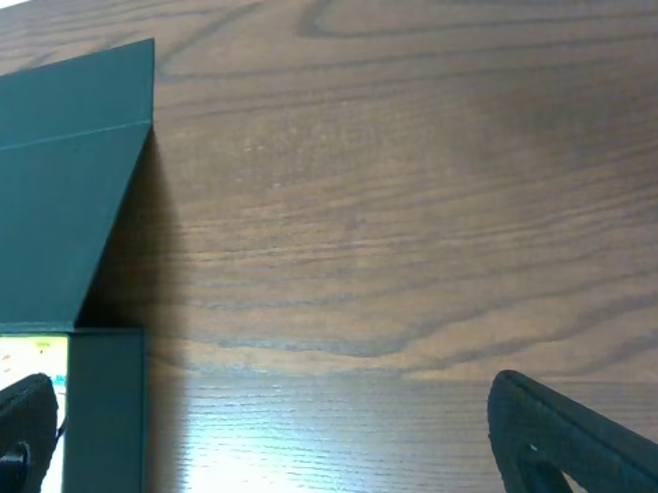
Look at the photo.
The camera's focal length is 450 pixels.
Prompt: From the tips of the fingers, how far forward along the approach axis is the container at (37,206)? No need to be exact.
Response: approximately 249 millimeters

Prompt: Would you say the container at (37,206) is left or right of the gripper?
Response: left

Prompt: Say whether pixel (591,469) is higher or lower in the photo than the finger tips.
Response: lower

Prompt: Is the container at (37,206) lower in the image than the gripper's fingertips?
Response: no

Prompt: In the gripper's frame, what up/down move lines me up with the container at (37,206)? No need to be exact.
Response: down by 43 millimeters

